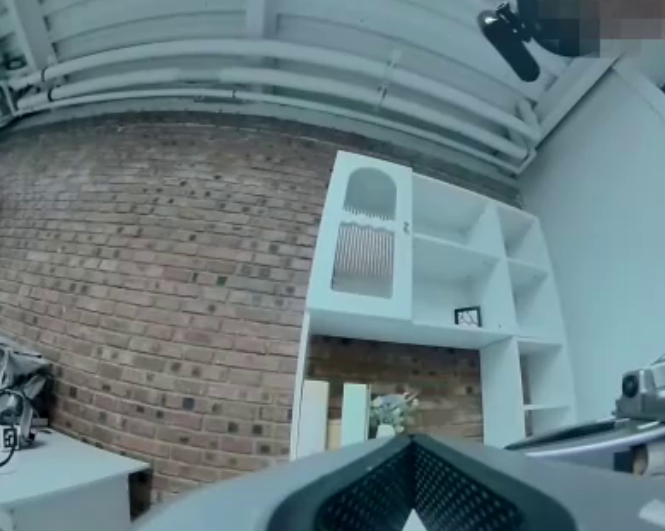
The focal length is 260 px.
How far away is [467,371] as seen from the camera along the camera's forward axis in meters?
0.946

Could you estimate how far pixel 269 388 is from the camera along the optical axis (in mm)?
873

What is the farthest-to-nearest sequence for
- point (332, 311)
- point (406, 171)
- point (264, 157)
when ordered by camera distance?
point (264, 157)
point (406, 171)
point (332, 311)

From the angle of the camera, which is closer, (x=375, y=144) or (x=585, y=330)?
(x=585, y=330)

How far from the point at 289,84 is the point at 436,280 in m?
1.297

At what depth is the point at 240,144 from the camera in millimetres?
1442

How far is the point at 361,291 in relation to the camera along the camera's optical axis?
752 millimetres

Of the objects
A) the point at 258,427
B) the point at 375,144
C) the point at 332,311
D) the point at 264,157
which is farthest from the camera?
the point at 375,144

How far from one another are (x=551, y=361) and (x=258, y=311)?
1204 mm

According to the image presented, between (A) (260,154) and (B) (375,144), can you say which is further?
(B) (375,144)

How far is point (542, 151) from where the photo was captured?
55.19 inches

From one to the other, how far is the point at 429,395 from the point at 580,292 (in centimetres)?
98.4

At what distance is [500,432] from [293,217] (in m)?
1.247

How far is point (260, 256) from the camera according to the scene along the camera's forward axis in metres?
1.120

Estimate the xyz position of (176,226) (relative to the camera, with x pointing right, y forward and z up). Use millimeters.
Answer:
(-704, 1161, 190)

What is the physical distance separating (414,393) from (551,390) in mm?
581

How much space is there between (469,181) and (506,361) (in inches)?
49.24

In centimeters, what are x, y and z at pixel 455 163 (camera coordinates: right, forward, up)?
(79.9, 161.0, 73.4)

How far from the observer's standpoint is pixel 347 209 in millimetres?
925

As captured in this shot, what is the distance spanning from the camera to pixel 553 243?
3.942ft

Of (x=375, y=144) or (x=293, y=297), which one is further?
(x=375, y=144)

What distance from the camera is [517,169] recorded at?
1.438 m

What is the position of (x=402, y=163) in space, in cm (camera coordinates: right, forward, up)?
(39.9, 151.5, 63.5)
